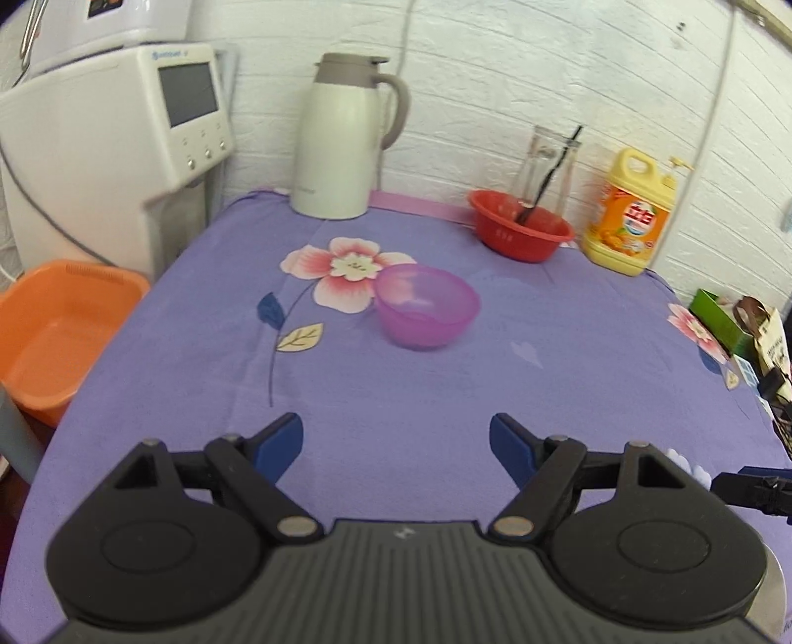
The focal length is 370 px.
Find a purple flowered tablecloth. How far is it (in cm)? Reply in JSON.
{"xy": [396, 387], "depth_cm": 30.1}
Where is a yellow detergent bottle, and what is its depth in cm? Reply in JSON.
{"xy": [630, 213], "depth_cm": 56.5}
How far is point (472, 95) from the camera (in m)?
0.546
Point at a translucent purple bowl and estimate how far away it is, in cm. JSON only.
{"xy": [427, 306], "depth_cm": 39.2}
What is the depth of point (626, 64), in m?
0.476
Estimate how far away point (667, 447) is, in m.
0.299
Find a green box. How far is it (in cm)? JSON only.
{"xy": [718, 317], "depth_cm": 71.9}
